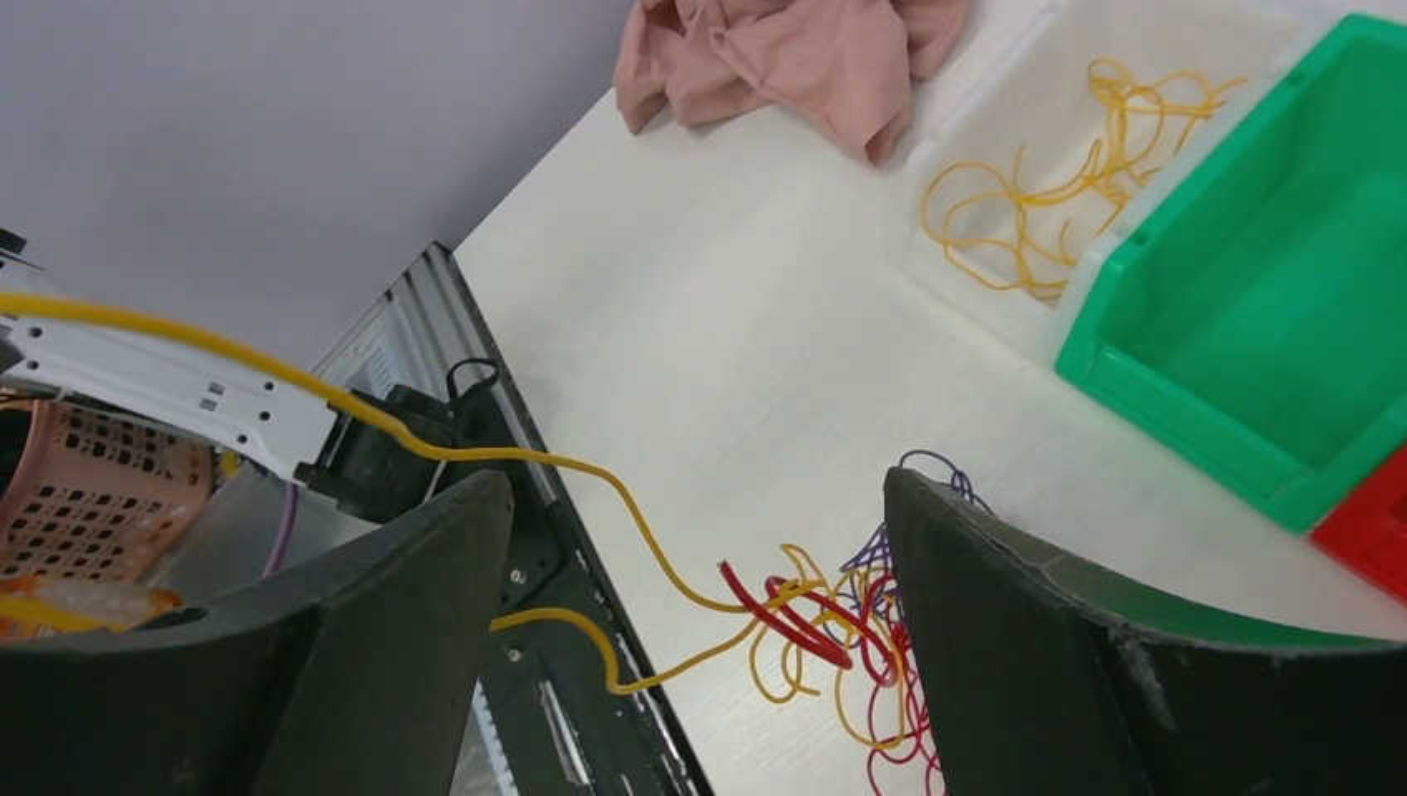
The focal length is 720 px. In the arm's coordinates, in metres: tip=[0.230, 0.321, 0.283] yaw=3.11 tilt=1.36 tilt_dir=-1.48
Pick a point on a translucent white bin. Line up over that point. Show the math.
Translucent white bin: pixel (1228, 40)
Spot straight below the gripper: (961, 631)
Gap right in the picture ≈ 0.173 m
Gap up in the picture ≈ 0.250 m
Picture right, in the arm's axes = (cos(yaw), sin(yaw)) = (cos(3.11), sin(3.11)) = (-1.000, 0.032)
Picture up, in the arm's axes = (-sin(yaw), cos(yaw)) = (-0.032, -1.000)
Move = gap right * picture right + gap up * picture up = 0.173 * (-1.000, 0.032) + 0.250 * (-0.032, -1.000) = (-0.181, -0.244) m
Goal = tip + move = (0.230, 0.321) + (-0.181, -0.244) = (0.049, 0.077) m
Distance to move = sqrt((-0.181)^2 + (-0.244)^2) = 0.304 m
Lined up to begin with (within 0.02 m)? 0.304 >= 0.02, so no
